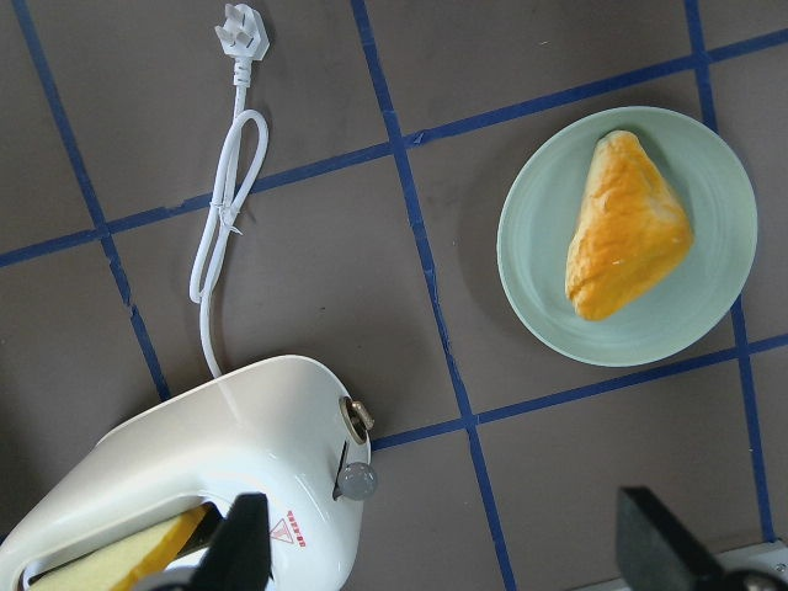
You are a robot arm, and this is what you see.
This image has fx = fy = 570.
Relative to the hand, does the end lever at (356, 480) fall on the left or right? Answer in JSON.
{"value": "left"}
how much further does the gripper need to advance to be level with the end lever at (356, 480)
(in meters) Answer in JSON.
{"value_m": 0.184}
